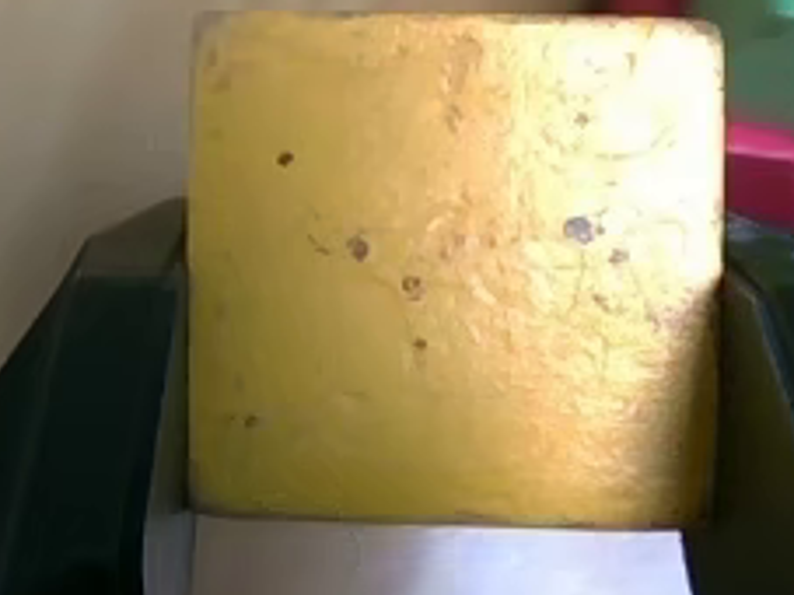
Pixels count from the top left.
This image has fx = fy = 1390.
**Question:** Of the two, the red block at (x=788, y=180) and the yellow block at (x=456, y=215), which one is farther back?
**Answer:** red block

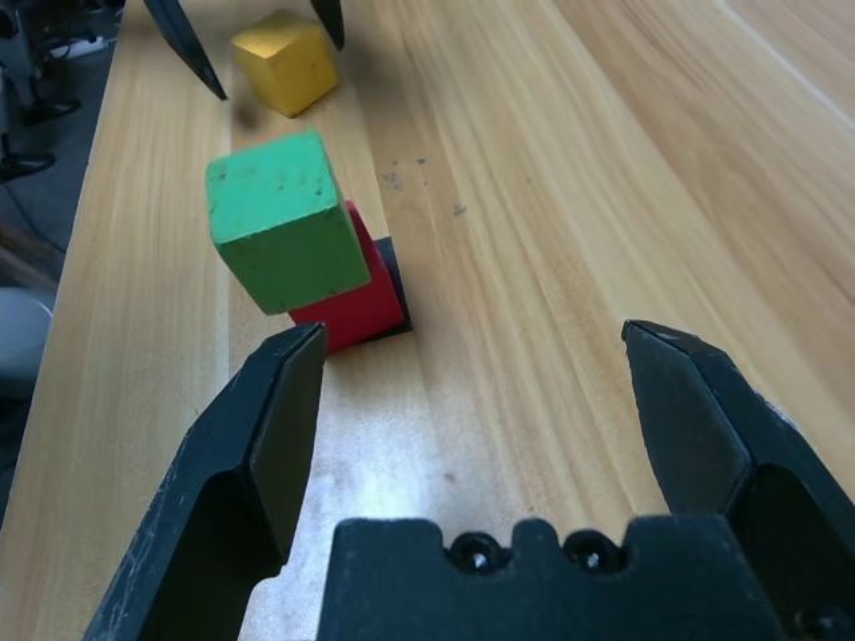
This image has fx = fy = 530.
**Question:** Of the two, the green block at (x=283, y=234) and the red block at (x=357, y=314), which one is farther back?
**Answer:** red block

